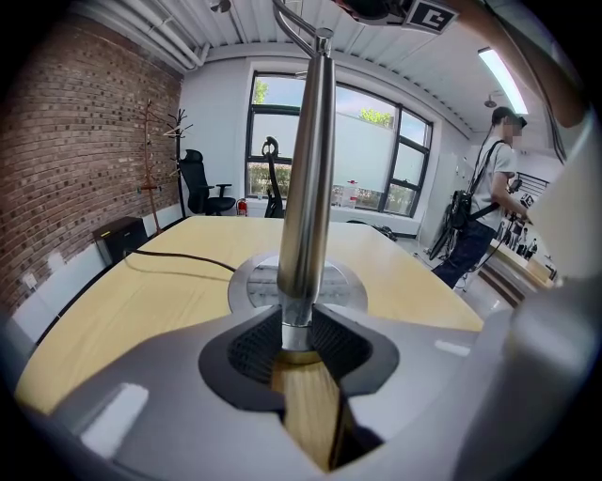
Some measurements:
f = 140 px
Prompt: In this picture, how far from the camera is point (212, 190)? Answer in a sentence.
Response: The camera is 6.6 feet from point (212, 190).

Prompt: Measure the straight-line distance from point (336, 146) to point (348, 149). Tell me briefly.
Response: ~0.8 feet

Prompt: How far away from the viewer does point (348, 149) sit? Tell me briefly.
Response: Somewhere near 7.2 feet.

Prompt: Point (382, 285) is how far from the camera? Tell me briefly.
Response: 0.7 feet, roughly.

